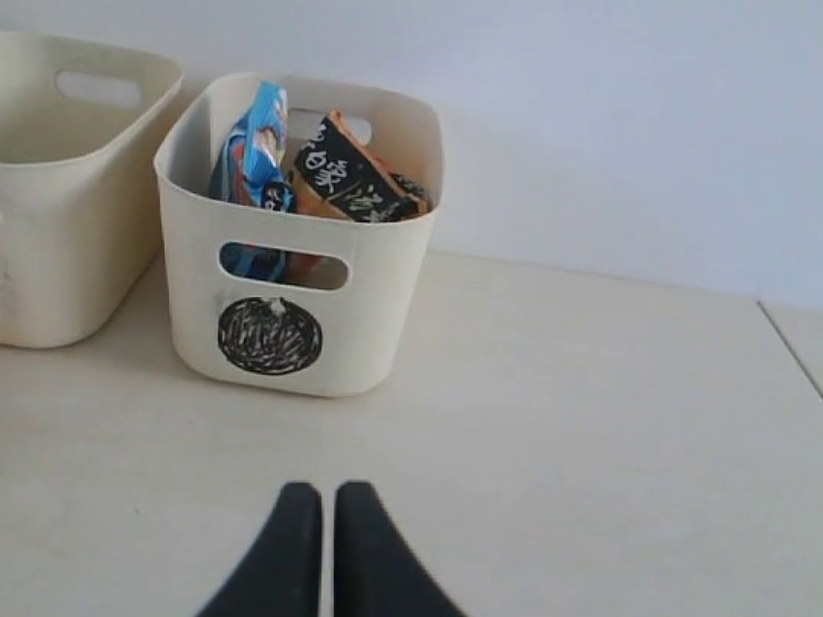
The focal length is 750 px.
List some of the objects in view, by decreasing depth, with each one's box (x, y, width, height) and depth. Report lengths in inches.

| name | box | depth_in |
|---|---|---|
| brown black snack bag | [288, 110, 142, 112] | 21.8 |
| white plastic bin | [155, 73, 289, 323] | 18.6 |
| blue snack bag | [209, 82, 87, 200] | 17.7 |

